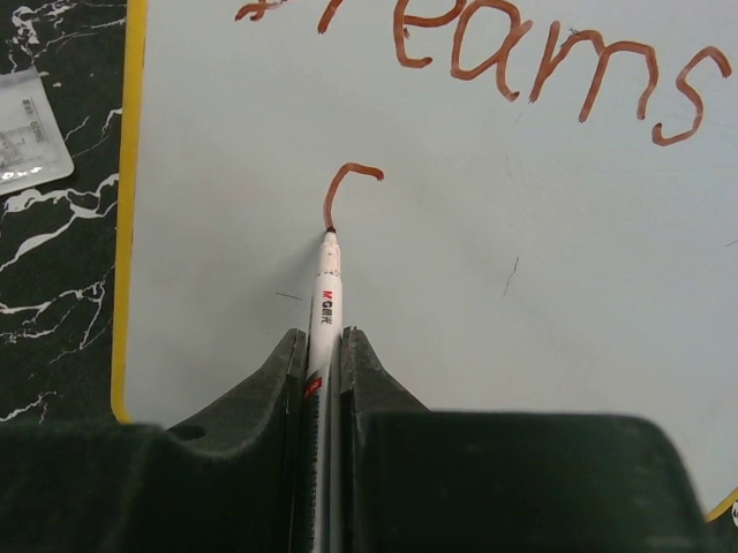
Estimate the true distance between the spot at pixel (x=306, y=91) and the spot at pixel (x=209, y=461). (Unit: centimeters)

15.5

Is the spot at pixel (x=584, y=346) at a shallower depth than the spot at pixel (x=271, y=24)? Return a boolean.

False

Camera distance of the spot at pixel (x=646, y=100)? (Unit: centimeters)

18.1

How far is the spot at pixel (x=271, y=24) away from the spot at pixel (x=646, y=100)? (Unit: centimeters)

13.4

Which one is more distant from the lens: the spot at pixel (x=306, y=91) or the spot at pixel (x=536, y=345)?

spot at pixel (x=536, y=345)

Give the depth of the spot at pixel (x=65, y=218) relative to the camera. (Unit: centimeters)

29.2

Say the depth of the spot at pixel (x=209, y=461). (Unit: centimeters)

4.3

